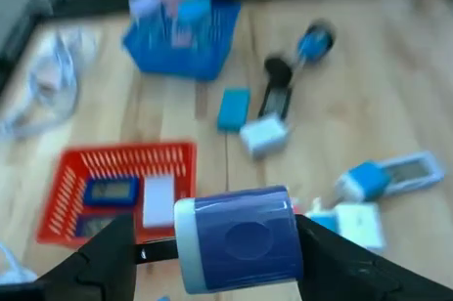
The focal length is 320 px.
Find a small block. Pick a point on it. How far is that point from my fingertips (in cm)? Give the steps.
Where the fingertips would meet: at (226, 228), depth ≈ 11.0 cm
Small block: at (236, 100), depth ≈ 42.1 cm
Ahead = object depth − fingertip depth = 42.1 − 11.0 = 31.1 cm
Right of the fingertips ≈ 4.3 cm
Down from the fingertips ≈ -11.6 cm
Distance = √(ahead² + right² + down²) = √(31.1² + 4.3² + (-11.6)²) = 33.5 cm
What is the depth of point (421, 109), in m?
0.39
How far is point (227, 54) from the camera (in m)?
0.49
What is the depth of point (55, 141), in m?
0.44
